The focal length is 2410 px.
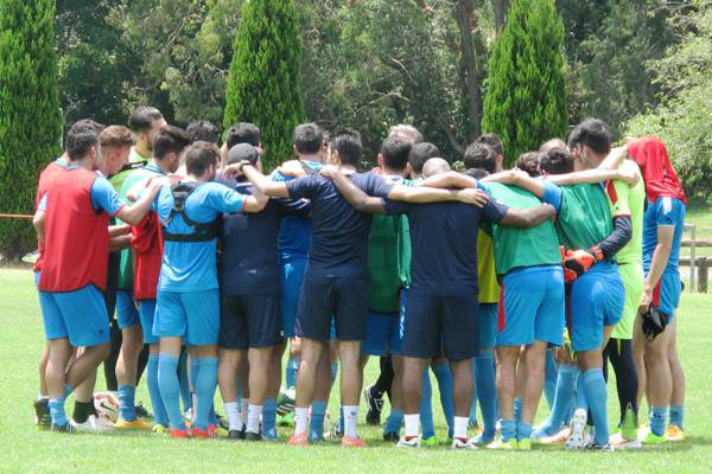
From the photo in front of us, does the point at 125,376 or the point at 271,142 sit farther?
the point at 271,142

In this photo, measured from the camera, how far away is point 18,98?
6066 centimetres

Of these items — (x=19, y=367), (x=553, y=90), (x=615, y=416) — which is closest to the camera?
(x=615, y=416)

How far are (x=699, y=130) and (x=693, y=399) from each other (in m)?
37.9

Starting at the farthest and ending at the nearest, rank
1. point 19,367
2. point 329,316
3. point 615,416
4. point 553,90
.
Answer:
point 553,90 → point 19,367 → point 615,416 → point 329,316

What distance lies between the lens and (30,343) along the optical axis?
30.5 m

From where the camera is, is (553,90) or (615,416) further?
(553,90)

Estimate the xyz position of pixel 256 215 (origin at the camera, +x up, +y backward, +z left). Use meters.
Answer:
(0.16, -17.69, 0.73)

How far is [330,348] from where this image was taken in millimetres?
18703

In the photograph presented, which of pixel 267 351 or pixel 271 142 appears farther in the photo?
pixel 271 142

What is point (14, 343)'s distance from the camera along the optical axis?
30.4 meters

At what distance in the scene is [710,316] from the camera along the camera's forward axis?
39.3m

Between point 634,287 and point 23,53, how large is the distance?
145 ft

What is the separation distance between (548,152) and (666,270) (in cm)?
206

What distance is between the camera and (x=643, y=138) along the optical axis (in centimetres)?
1953

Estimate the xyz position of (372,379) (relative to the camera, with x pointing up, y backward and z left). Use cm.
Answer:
(-151, -2534, -17)

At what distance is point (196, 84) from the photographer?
260 ft

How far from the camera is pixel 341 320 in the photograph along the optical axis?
17.4m

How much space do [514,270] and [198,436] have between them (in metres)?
2.66

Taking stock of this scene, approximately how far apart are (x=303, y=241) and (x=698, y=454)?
355cm

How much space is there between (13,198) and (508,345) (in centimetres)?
4473

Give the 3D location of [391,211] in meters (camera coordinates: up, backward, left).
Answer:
(0.18, -17.05, -0.25)

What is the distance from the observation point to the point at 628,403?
17.6m
